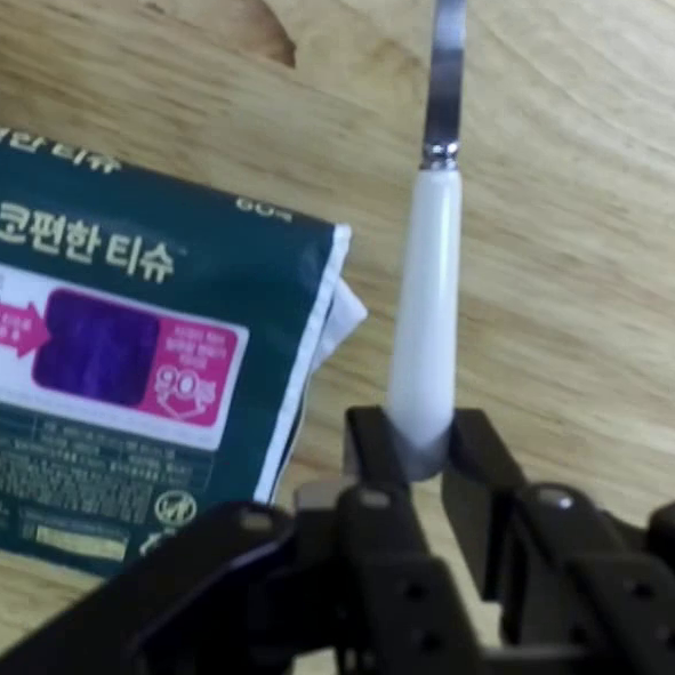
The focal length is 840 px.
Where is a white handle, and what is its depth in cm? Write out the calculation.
Position in the image: (426, 331)
Edge pixels: (417, 480), (429, 171)
Apparent span = √((429 - 417)² + (480 - 171)²) = 309 px
Actual span ≈ 5.9 cm
Distance = focal length · actual span / apparent span = 840 · 5.9 / 309 = 16.0 cm
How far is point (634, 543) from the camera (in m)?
0.12
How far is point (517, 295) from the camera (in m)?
0.23
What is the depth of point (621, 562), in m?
0.10
